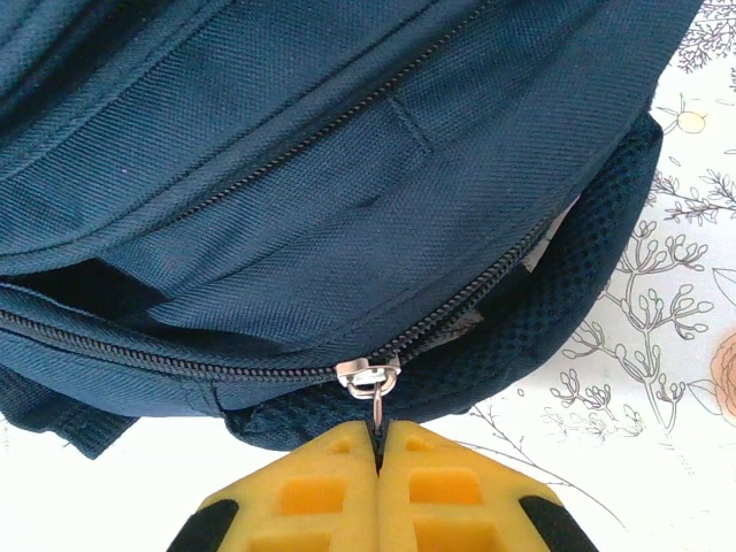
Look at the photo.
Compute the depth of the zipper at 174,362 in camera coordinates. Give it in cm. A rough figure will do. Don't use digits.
Ten centimetres
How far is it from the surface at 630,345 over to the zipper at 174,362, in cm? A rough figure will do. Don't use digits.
Sixteen centimetres
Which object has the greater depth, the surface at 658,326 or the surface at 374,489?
The surface at 658,326
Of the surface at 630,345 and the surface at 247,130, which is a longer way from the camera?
The surface at 630,345
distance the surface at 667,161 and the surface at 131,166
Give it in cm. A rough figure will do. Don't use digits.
Nineteen centimetres
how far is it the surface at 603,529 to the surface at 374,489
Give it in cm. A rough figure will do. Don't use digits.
Fifteen centimetres
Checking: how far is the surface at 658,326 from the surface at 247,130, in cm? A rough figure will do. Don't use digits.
Seventeen centimetres
